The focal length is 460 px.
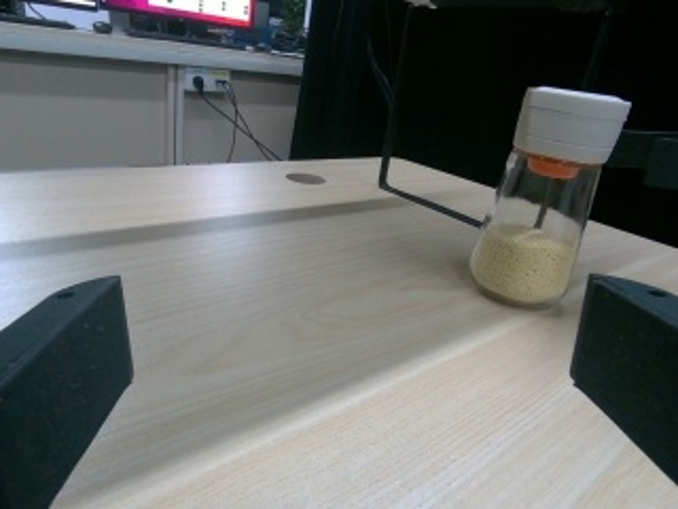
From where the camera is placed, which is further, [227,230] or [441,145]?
[441,145]

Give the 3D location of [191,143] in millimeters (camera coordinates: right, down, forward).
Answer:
(-531, -401, 1616)

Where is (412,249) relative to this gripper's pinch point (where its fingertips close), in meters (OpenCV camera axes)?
(0.057, -0.011, 0.272)

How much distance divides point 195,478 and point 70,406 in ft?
0.314

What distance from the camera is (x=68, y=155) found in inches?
54.43

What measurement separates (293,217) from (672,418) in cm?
35.3

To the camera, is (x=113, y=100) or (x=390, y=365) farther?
(x=113, y=100)

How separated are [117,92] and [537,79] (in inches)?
47.35

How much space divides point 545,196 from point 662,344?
23.3cm

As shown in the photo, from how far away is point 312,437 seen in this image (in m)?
0.175

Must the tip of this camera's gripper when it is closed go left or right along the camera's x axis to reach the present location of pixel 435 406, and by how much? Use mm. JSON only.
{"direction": "right", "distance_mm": 39}

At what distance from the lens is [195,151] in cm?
164.2

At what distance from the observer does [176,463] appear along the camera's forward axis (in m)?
0.152

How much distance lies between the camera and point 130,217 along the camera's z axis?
359 millimetres

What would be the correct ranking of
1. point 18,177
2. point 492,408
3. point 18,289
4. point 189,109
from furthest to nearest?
point 189,109, point 18,177, point 18,289, point 492,408

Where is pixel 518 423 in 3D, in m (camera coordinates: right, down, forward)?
(0.078, 0.074, 0.206)

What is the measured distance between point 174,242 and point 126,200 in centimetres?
10.8

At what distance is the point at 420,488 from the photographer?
0.163 meters

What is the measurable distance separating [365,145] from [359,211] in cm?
111.1

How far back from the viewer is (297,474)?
0.159 meters

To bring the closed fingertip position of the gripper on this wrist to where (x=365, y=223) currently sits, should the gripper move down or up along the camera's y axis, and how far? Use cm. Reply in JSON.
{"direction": "up", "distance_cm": 3.5}

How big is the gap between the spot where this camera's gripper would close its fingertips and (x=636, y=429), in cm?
6.2

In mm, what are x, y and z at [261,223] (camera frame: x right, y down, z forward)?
(-66, -26, 386)

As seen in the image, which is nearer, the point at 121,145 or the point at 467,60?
the point at 467,60

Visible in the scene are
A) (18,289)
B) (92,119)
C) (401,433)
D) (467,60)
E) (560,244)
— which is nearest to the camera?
(401,433)

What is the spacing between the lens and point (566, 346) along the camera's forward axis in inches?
10.95

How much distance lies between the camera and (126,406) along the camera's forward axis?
172 mm
